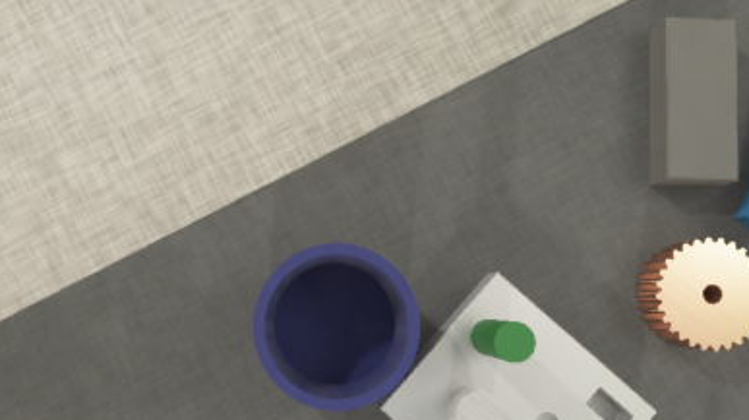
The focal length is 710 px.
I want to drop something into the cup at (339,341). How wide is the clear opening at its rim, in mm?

47

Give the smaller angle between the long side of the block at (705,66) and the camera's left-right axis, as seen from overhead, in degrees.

89

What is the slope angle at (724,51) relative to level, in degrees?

1

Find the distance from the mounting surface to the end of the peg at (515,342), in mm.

35

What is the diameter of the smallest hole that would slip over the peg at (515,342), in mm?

13

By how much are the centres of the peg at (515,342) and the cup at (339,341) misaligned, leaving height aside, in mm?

56

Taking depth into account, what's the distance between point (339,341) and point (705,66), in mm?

171

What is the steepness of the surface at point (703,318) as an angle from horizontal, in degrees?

0

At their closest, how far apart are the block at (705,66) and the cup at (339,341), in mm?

108

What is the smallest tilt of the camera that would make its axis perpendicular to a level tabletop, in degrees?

9

